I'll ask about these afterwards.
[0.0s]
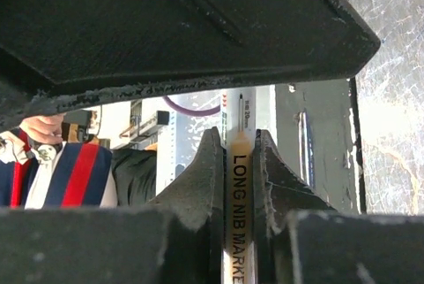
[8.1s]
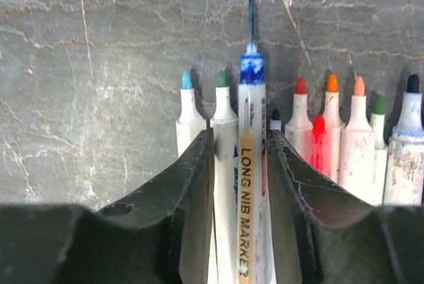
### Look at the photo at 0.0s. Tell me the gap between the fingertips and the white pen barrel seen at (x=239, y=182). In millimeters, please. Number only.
57

